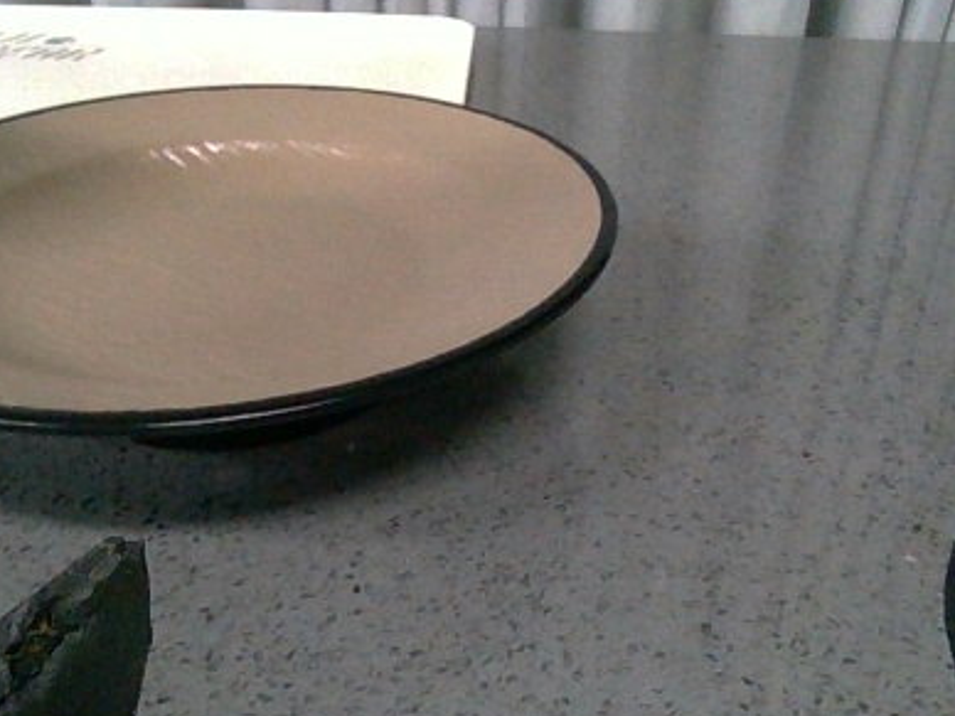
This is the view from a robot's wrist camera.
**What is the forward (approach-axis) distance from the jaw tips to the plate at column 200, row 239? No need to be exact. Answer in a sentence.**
For the fingertips to be even with the plate, the arm must advance 9 inches.

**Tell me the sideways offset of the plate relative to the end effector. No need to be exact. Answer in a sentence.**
Taken left-right from the claw, the plate is located 4 inches to the left.

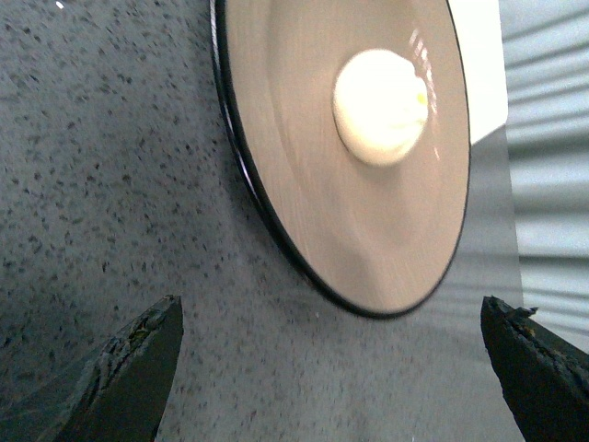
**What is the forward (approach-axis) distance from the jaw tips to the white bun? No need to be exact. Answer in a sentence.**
For the fingertips to be even with the white bun, the arm must advance 4 inches.

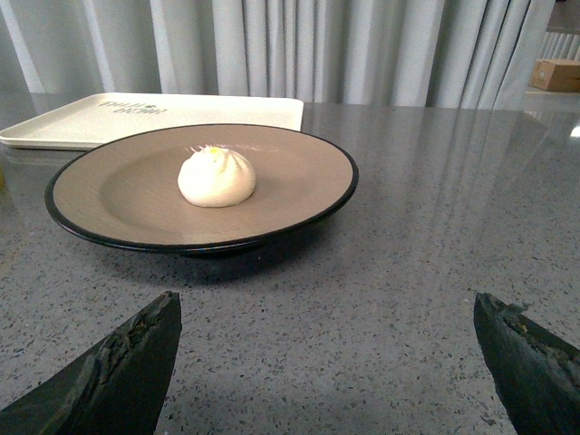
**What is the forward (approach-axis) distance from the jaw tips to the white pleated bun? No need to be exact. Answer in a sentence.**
For the fingertips to be even with the white pleated bun, the arm must advance 6 inches.

